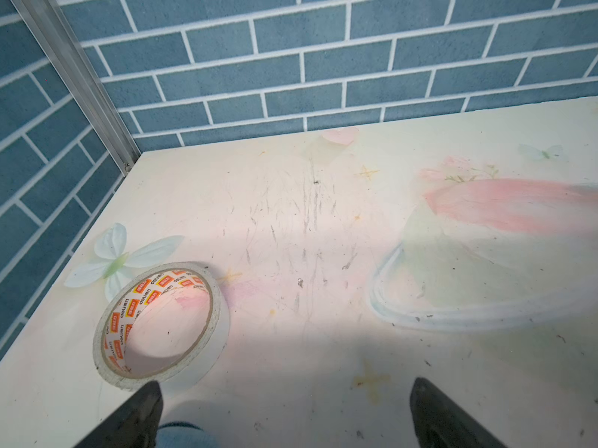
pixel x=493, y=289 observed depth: 0.198 m
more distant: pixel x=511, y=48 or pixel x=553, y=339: pixel x=511, y=48
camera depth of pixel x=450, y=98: 0.418 m
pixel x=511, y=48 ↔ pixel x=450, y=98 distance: 0.078 m
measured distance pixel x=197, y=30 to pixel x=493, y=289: 0.429 m
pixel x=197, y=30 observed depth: 0.347 m
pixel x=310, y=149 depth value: 0.362 m
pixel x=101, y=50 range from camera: 0.355 m
